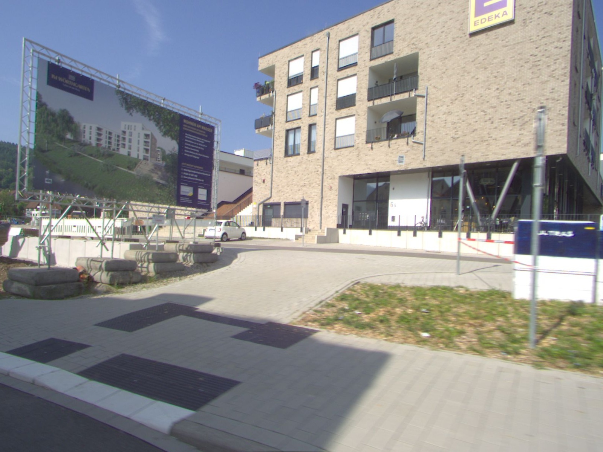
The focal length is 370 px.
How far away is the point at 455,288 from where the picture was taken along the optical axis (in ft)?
24.9

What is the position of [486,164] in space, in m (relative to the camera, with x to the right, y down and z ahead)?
(11.47, -3.68, 23.55)

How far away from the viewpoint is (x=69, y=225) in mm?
20389

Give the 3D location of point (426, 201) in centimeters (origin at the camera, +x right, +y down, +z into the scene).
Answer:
(904, -170, 2738)

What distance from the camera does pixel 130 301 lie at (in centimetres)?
714

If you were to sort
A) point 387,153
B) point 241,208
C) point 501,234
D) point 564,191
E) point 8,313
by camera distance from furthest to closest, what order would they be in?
1. point 241,208
2. point 564,191
3. point 387,153
4. point 501,234
5. point 8,313

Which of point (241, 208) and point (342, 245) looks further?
point (241, 208)

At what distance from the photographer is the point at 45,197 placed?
28.3 ft

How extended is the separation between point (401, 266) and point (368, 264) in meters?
0.95

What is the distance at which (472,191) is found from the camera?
23683 millimetres

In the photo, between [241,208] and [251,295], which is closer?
[251,295]

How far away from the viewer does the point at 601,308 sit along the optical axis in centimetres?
609

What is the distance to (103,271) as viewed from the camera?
967cm

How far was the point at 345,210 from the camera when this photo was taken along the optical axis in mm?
31173

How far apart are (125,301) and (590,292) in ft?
27.2

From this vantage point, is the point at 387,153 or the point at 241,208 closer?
the point at 387,153

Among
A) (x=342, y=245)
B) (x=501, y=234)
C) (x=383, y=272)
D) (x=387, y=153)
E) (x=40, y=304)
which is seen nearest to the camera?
(x=40, y=304)

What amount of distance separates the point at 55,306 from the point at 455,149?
23426 mm

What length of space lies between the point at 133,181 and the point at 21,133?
3067 millimetres

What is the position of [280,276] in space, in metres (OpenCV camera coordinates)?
(-0.51, 1.21, 9.09)

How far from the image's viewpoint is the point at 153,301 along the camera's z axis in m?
7.13

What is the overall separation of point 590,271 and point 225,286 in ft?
22.4

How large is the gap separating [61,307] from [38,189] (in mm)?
3347
